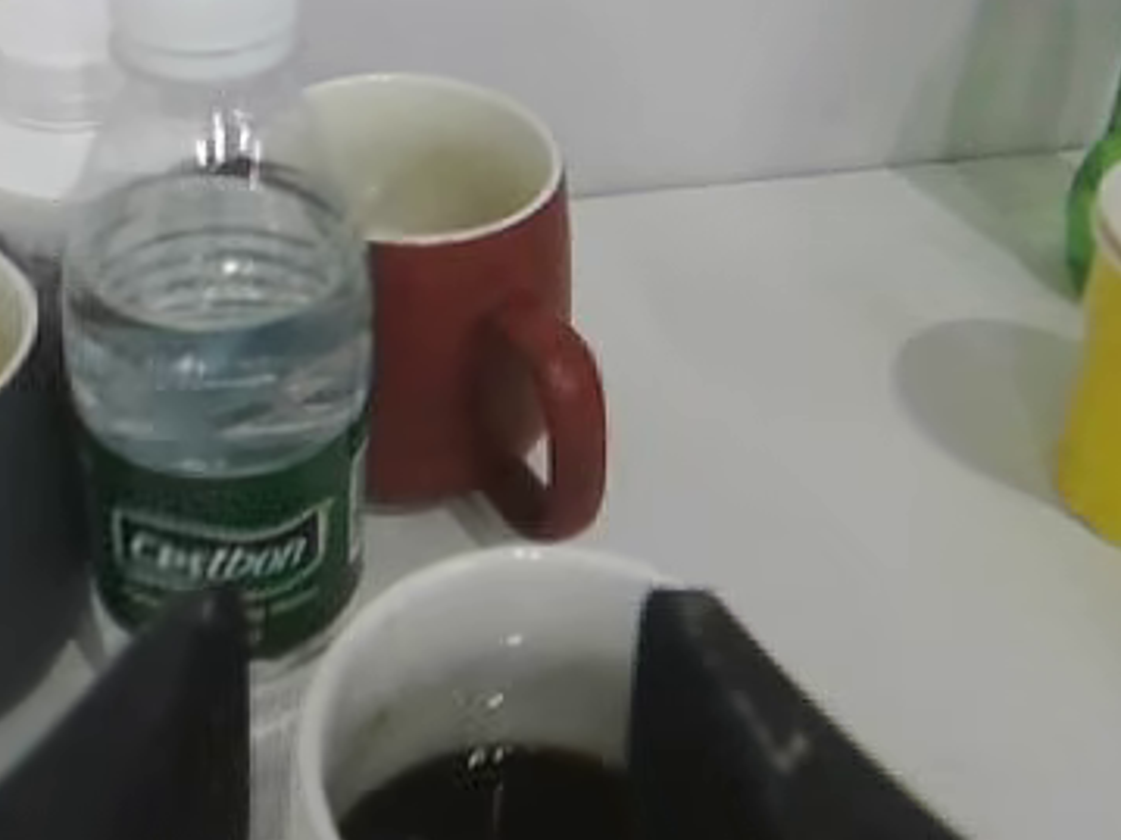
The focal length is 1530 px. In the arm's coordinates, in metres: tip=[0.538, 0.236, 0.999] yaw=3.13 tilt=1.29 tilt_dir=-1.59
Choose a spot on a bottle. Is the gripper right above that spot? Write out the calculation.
Bottle: at (220, 301)
Spot straight below the gripper: below the picture
Gap right in the picture ≈ -0.036 m
Gap up in the picture ≈ 0.144 m
Picture right, in the arm's axes = (cos(yaw), sin(yaw)) = (cos(3.13), sin(3.13)) = (-1.000, 0.012)
Picture up, in the arm's axes = (-sin(yaw), cos(yaw)) = (-0.012, -1.000)
Move = gap right · picture right + gap up · picture up = -0.036 · (-1.000, 0.012) + 0.144 · (-0.012, -1.000) = (0.034, -0.144) m
New position = tip + move = (0.538, 0.236) + (0.034, -0.144) = (0.572, 0.092) m
Length of the move = √(0.034² + (-0.144)²) = 0.148 m
Lined up (within 0.02 m)? 0.148 ≥ 0.02, so no
